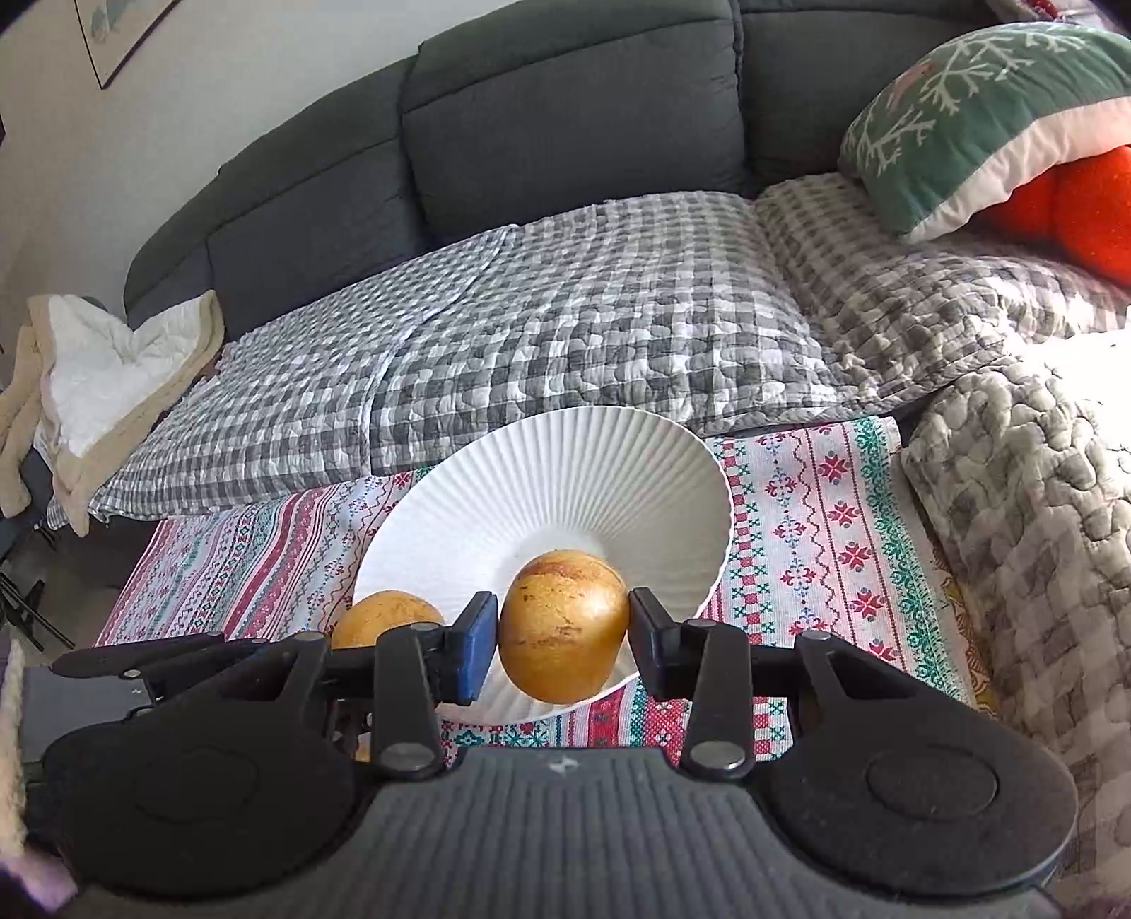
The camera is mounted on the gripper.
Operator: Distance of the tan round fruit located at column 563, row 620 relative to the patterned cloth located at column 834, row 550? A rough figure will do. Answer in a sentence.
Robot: The estimated distance from the tan round fruit located at column 563, row 620 to the patterned cloth located at column 834, row 550 is 0.18 m.
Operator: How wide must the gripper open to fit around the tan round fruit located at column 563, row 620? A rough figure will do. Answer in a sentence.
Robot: The width of the tan round fruit located at column 563, row 620 is 0.03 m.
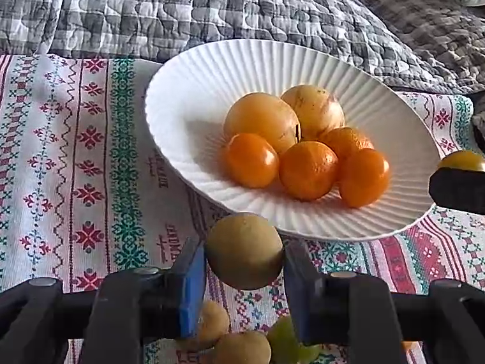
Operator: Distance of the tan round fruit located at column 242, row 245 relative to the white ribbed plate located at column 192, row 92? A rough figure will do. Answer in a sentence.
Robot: The estimated distance from the tan round fruit located at column 242, row 245 to the white ribbed plate located at column 192, row 92 is 0.21 m.
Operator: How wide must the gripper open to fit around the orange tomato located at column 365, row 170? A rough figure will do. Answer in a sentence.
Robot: The width of the orange tomato located at column 365, row 170 is 0.03 m.
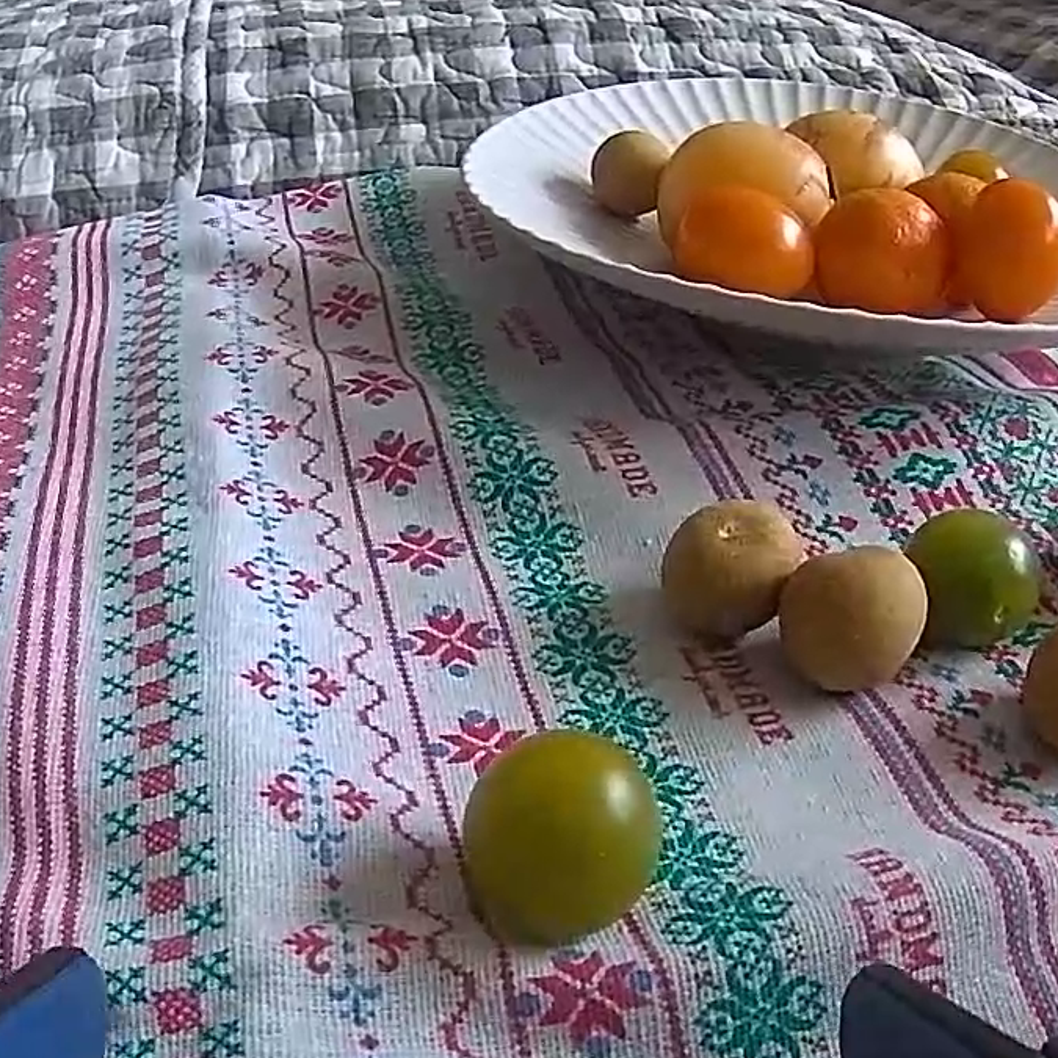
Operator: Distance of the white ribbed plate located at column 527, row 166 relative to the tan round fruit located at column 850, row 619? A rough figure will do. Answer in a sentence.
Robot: The estimated distance from the white ribbed plate located at column 527, row 166 to the tan round fruit located at column 850, row 619 is 0.20 m.
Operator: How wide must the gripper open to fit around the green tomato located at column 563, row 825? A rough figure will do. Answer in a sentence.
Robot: The width of the green tomato located at column 563, row 825 is 0.03 m.
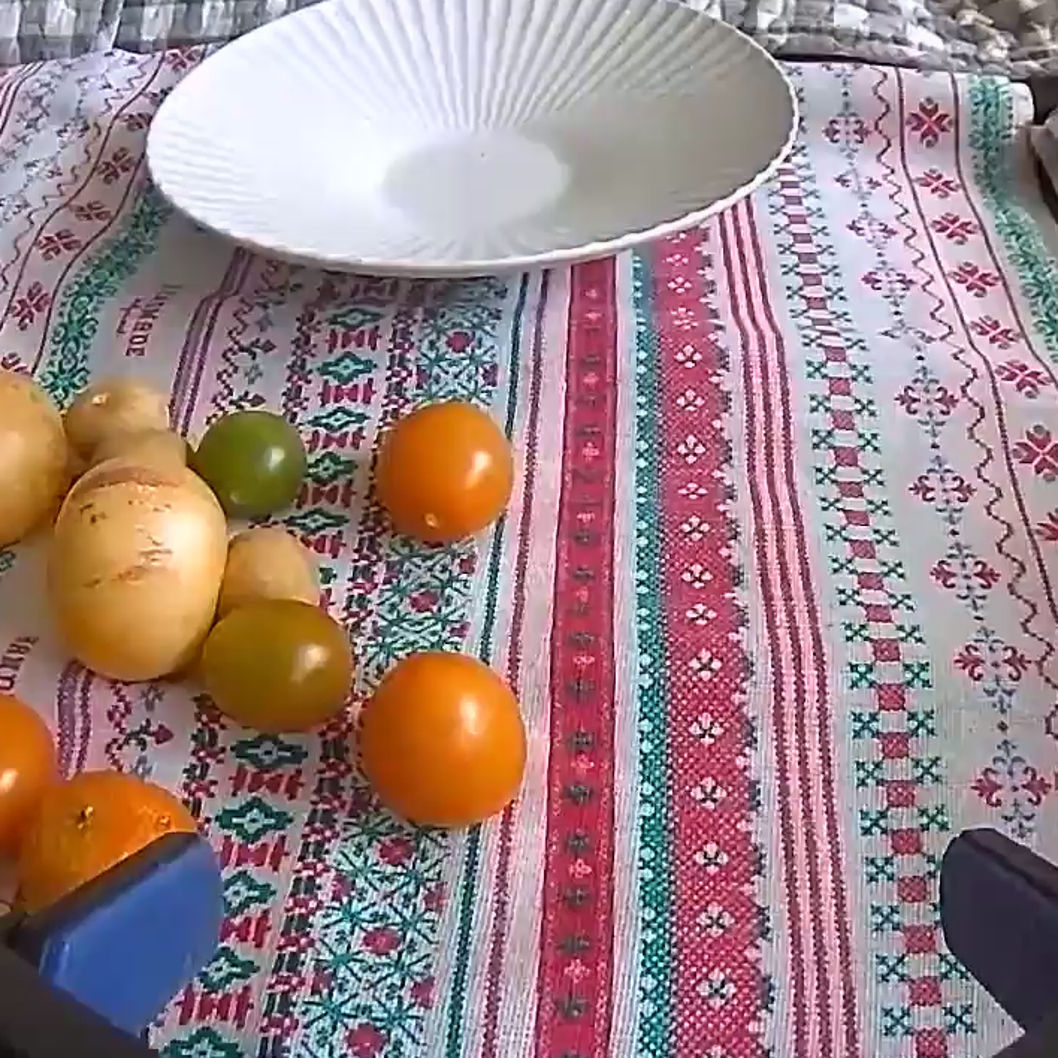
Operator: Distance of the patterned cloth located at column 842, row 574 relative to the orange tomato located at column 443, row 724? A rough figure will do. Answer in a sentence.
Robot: The estimated distance from the patterned cloth located at column 842, row 574 to the orange tomato located at column 443, row 724 is 0.11 m.
